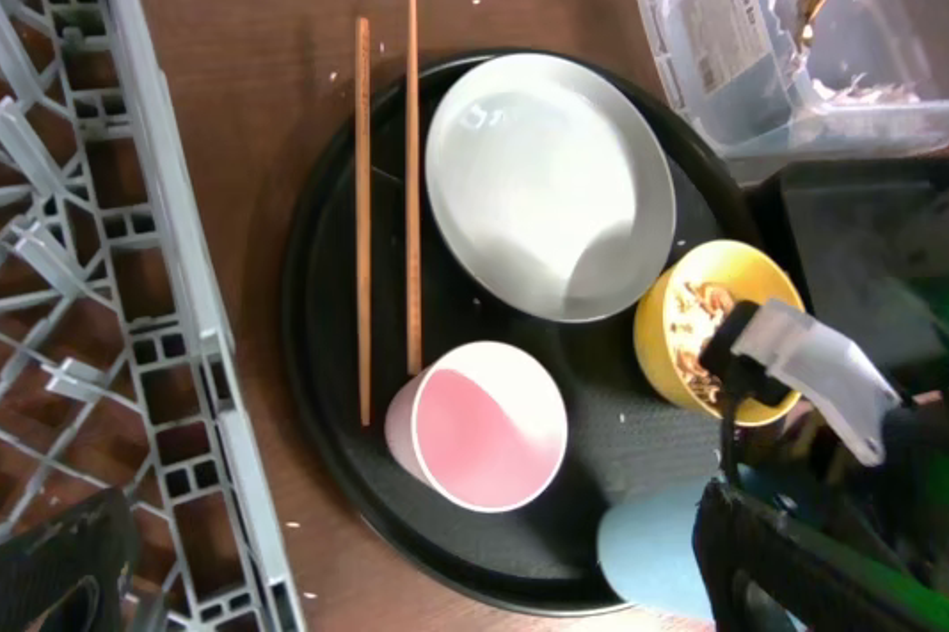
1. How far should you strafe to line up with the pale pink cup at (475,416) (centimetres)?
For the pale pink cup at (475,416): 2.9 cm right.
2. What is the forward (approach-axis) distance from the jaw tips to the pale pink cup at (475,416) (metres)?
0.189 m ahead.
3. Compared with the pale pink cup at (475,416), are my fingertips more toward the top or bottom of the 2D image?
The fingertips are closer to the bottom edge than the pale pink cup at (475,416).
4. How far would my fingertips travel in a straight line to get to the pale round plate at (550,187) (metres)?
My estimate: 0.339 m.
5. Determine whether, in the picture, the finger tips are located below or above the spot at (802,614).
The finger tips appear above the spot at (802,614) in the picture.
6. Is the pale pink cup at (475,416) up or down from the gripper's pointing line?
In the end effector's frame, the vertical direction toward the pale pink cup at (475,416) is down.
